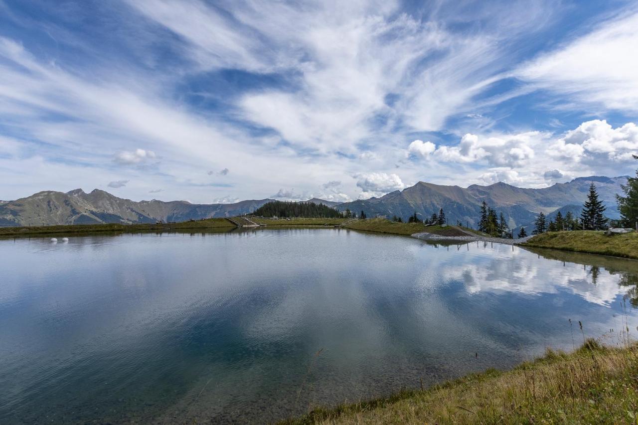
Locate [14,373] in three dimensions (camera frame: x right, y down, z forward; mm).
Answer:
(-19792, 10504, 17641)

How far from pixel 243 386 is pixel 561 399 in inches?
596

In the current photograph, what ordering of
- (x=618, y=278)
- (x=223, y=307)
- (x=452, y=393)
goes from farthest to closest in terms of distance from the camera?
(x=618, y=278)
(x=223, y=307)
(x=452, y=393)

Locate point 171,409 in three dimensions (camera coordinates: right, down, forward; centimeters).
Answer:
(-784, 1044, 1438)

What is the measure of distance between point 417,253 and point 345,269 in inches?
1197

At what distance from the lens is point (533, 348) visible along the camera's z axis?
20500mm

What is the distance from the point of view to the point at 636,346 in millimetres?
15633

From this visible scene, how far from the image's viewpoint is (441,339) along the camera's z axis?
868 inches

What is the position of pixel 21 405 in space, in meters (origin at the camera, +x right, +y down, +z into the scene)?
(-16.13, 10.47, 14.69)

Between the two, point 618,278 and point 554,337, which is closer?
point 554,337

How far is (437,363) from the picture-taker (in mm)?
18281

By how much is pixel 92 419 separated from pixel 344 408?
12712 millimetres

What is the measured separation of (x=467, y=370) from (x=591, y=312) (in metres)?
21.7

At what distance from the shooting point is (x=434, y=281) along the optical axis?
4150 centimetres

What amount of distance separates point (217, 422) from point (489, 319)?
25.3 meters

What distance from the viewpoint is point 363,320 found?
25812 millimetres

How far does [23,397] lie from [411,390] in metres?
22.0

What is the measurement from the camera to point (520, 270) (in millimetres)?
49688

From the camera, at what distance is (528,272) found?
47531 mm

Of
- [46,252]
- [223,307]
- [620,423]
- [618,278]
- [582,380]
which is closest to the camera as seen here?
[620,423]

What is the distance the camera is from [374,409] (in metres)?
13.6

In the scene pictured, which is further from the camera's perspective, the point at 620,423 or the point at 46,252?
the point at 46,252

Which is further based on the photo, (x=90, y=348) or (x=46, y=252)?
(x=46, y=252)
